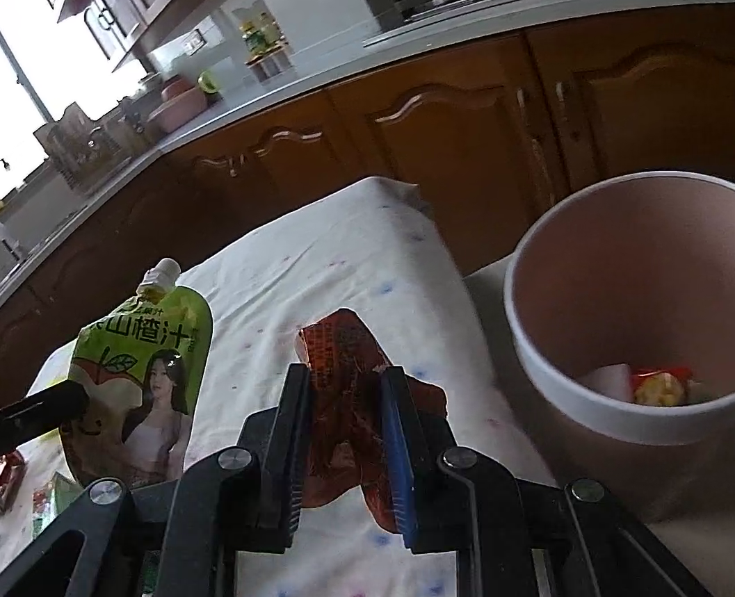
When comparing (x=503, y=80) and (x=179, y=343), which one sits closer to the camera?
(x=179, y=343)

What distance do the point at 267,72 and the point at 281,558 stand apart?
148.7 centimetres

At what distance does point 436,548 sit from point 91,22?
93.81 inches

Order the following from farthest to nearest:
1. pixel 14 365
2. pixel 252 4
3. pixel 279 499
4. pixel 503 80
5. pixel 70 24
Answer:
pixel 70 24, pixel 252 4, pixel 14 365, pixel 503 80, pixel 279 499

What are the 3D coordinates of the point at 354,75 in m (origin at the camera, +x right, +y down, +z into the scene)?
(-0.021, -0.450, 0.784)

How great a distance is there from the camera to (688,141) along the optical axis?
51.4 centimetres

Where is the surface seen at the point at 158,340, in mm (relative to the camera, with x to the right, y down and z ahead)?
(-98, 21, 185)

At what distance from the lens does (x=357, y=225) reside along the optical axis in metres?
0.436

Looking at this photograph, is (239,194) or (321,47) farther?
(239,194)

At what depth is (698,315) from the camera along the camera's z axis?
0.296 meters

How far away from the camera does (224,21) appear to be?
1.489 metres

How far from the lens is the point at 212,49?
165.0cm

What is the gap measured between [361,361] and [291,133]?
1001 millimetres

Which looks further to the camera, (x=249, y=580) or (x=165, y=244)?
(x=165, y=244)

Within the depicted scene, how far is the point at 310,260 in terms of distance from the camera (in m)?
0.434

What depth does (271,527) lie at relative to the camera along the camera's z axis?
0.067m

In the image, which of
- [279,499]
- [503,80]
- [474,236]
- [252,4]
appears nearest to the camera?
[279,499]

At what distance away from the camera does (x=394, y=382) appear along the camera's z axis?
109 mm

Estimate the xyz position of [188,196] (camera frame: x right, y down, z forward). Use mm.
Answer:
(-697, -392, 1532)

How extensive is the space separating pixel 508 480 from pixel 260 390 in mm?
277

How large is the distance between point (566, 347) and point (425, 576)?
0.220m

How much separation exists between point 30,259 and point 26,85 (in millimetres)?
1085

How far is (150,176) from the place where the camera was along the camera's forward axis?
143.2 cm
